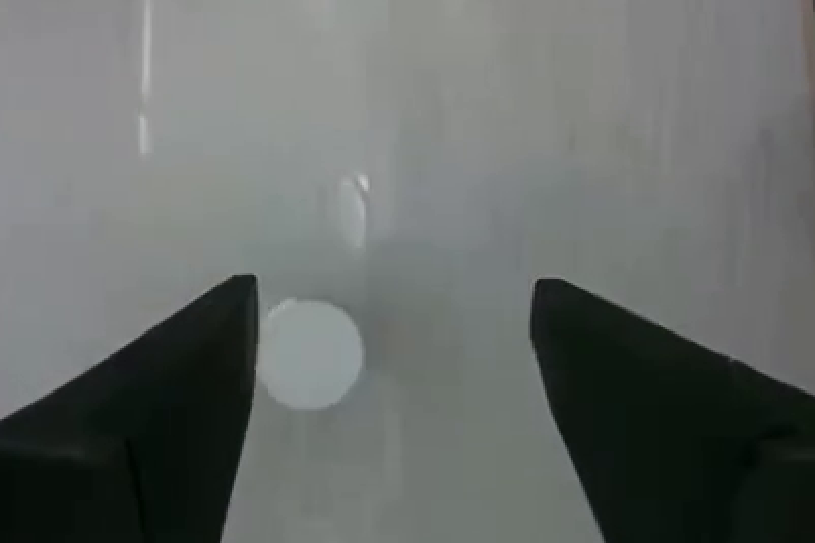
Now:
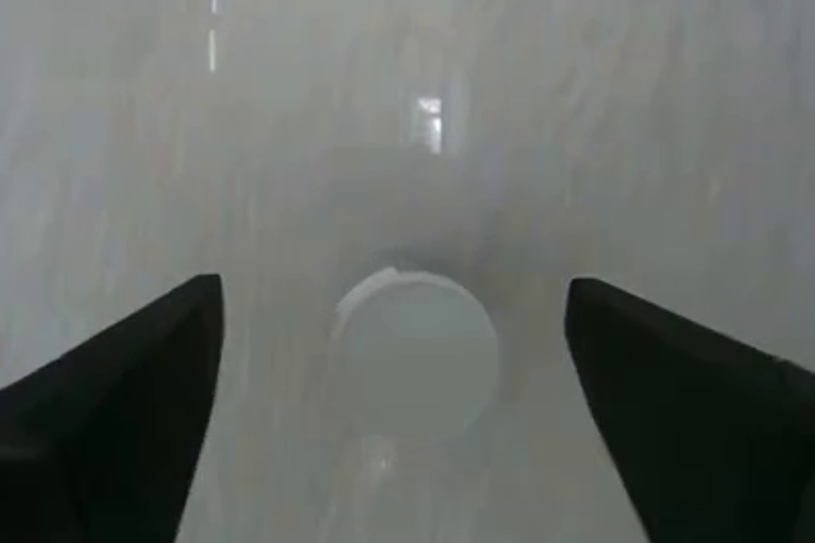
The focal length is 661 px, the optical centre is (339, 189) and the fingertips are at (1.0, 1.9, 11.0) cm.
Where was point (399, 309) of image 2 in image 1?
[302, 327]
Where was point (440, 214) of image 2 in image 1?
[338, 265]
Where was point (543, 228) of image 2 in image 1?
[415, 275]
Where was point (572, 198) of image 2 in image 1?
[446, 252]
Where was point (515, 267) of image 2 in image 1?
[396, 306]
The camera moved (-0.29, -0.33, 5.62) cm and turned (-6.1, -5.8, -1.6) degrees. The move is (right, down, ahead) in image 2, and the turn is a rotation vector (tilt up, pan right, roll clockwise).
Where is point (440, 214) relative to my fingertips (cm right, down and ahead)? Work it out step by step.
Match in image 1: (338, 265)
Lens distortion: small
Without the rotation = (338, 265) rotated by (6.1, 5.8, 1.6) degrees = (404, 195)
Shift in x = 404 - 440 = -36 px
Pixels from centre = 404 - 339 = 65 px
Depth = (focal length * move right - pixels from centre * move ahead) / shift = (661 * (-0.29) - 65 * 5.62) / (-36) = (-191.69 - 365.3) / (-36) = -556.99 / (-36) = 15.5 cm
Right of the camera = (x - centre x) * depth / focal length = (440 - 339) * 15.5 / 661 = 2.4 cm
Down from the camera = (y - centre y) * depth / focal length = (214 - 189) * 15.5 / 661 = 0.6 cm
Offset = (right, down, depth) - fingertips = (2.4, 0.6, 15.5) - (1.0, 1.9, 11.0) = (1.4, -1.3, 4.5) cm
Would the fingertips close on that exact spot? no
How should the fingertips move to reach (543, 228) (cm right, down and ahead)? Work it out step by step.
Match in image 1: (415, 275)
Lens distortion: small
Without the rotation = (415, 275) rotated by (6.1, 5.8, 1.6) degrees = (481, 208)
Shift in x = 481 - 543 = -62 px
Pixels from centre = 481 - 339 = 142 px
Depth = (focal length * move right - pixels from centre * move ahead) / shift = (661 * (-0.29) - 142 * 5.62) / (-62) = (-191.69 - 798.04) / (-62) = -989.73 / (-62) = 16.0 cm
Right of the camera = (x - centre x) * depth / focal length = (543 - 339) * 16.0 / 661 = 4.9 cm
Down from the camera = (y - centre y) * depth / focal length = (228 - 189) * 16.0 / 661 = 0.9 cm
Offset = (right, down, depth) - fingertips = (4.9, 0.9, 16.0) - (1.0, 1.9, 11.0) = (3.9, -1.0, 5.0) cm
Would the fingertips close on that exact spot? no
